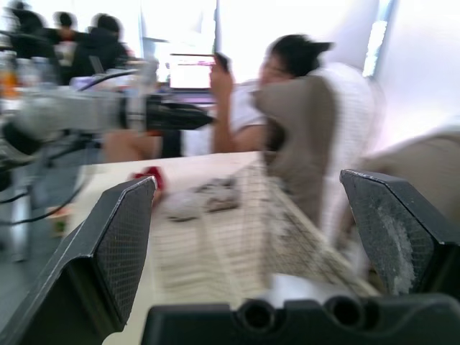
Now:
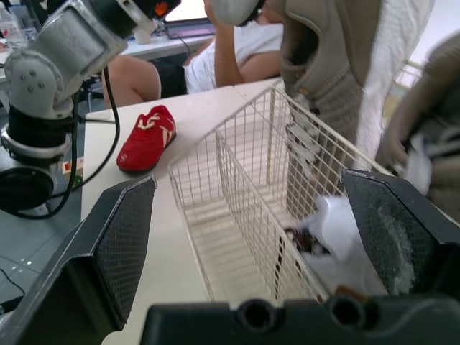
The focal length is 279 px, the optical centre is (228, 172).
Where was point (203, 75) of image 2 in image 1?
[199, 141]
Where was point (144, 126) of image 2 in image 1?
hidden
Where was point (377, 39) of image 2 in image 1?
[335, 139]
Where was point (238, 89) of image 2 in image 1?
[229, 157]
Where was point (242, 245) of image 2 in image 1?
hidden
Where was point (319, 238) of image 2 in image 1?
hidden
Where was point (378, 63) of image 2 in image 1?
[336, 158]
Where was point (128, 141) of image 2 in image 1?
hidden
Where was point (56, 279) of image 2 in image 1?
on the gripper
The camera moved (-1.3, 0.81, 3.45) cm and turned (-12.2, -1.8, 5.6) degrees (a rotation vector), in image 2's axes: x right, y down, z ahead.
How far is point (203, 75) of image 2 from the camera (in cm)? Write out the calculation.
Match in image 1: (199, 141)
Lens distortion: small
Without the rotation = (199, 141) rotated by (12.2, 1.8, -5.6) degrees = (201, 81)
Parallax in y = 81 − 75 = 6 px, too small to triangulate
Estimated depth ≈ 103.3 cm
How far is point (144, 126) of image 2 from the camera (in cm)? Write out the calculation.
Match in image 1: hidden, so can't triangulate
Estimated depth ≈ 53.1 cm
